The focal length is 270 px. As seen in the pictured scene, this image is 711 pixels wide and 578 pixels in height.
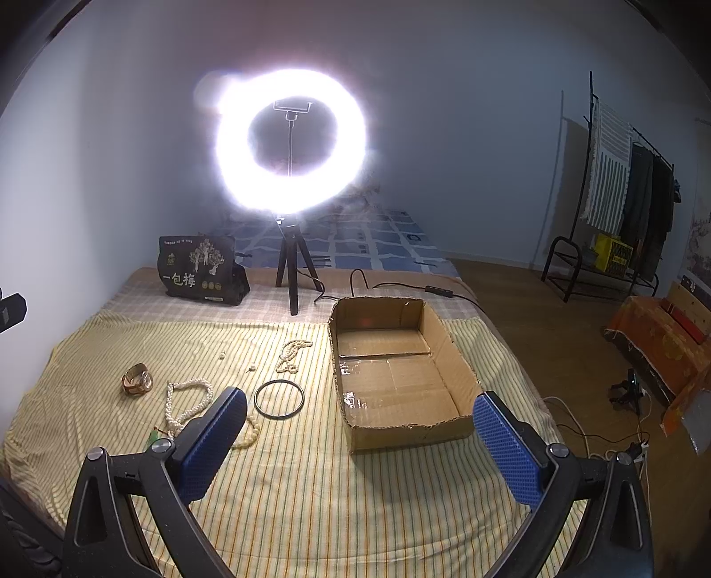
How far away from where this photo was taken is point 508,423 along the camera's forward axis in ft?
0.255

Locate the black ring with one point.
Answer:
(279, 399)

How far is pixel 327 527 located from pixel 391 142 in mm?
1836

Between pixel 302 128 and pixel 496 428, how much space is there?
0.515 m

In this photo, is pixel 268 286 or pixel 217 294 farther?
pixel 268 286

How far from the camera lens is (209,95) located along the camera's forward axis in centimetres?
78.9

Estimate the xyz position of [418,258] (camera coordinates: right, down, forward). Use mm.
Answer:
(212, -178, 924)

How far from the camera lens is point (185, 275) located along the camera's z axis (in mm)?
535

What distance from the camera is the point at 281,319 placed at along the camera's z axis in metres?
0.525

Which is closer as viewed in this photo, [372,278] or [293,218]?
[293,218]

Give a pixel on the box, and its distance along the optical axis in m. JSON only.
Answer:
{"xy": [449, 347], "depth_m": 0.394}

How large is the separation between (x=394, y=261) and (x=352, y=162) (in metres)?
0.448

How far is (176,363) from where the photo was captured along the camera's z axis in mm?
385

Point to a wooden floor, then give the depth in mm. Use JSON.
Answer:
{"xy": [555, 311], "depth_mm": 1341}

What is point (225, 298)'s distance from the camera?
545mm

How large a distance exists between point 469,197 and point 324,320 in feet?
5.383

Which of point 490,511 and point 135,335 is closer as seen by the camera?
point 490,511

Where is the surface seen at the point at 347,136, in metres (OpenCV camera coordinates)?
(-0.018, -0.309, 0.420)

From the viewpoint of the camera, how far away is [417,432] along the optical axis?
267 mm

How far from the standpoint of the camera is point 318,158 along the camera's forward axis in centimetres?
44.4
